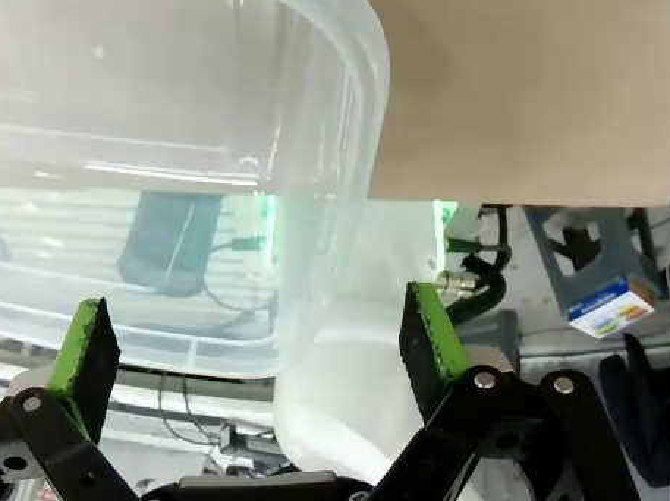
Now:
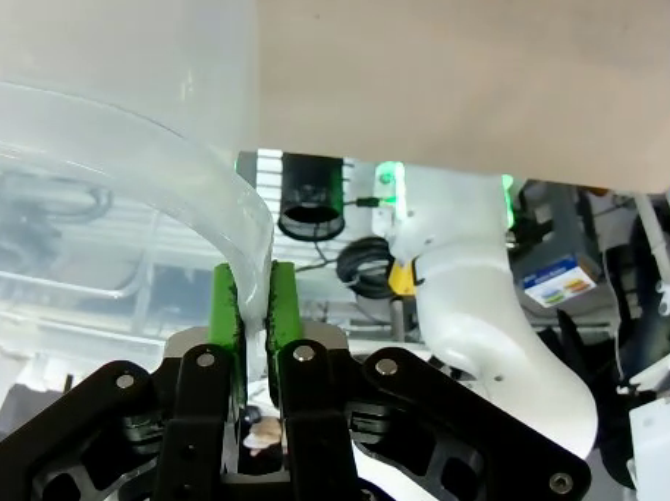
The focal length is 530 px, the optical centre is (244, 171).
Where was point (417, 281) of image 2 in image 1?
hidden
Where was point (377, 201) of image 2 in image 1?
[258, 241]
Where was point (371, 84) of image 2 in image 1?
[37, 80]
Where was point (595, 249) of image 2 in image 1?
[653, 267]
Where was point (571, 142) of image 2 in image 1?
[446, 134]
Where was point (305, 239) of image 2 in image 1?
[170, 295]
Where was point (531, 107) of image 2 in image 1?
[321, 76]
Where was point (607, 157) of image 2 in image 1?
[539, 155]
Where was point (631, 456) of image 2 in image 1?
out of view
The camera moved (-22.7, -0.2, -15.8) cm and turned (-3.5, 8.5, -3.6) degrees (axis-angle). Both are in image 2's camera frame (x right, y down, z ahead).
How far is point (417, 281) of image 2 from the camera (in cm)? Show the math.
Match in image 1: hidden, so can't triangulate
Depth ≈ 53.2 cm
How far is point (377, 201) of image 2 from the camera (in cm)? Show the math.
Match in image 1: (258, 241)
Lens distortion: small
Without the rotation = (258, 241) rotated by (3.5, -8.5, 3.6) degrees = (176, 207)
Parallax in x = 176 - 377 = -201 px
Pixels from centre = 176 - 244 = -68 px
Depth = (focal length * move right - pixels from centre * move ahead) / parallax = (530 * (-22.7) - (-68) * (-15.8)) / (-201) = (-12031 - 1074.4) / (-201) = -13105.4 / (-201) = 65.2 cm
